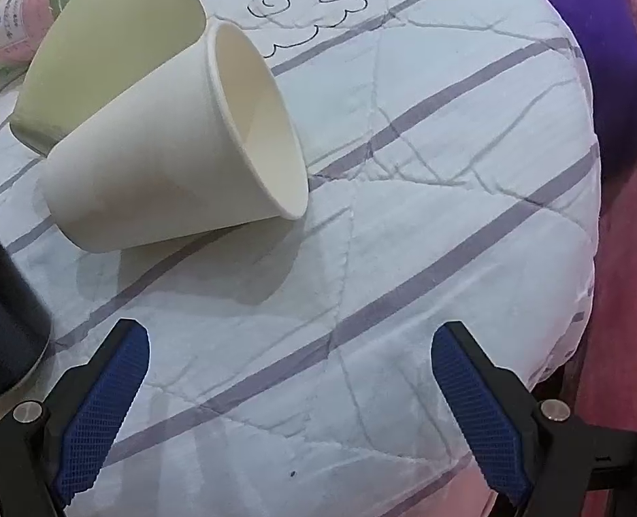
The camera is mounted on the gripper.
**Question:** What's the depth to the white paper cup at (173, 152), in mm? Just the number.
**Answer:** 112

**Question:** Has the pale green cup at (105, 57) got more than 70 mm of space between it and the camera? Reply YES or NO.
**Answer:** YES.

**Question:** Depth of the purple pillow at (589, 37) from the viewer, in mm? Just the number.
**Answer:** 356

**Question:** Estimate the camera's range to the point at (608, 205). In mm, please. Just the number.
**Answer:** 477

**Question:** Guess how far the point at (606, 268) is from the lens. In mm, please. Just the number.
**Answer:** 456

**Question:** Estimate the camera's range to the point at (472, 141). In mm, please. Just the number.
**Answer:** 157

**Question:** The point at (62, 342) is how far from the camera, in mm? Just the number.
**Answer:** 161

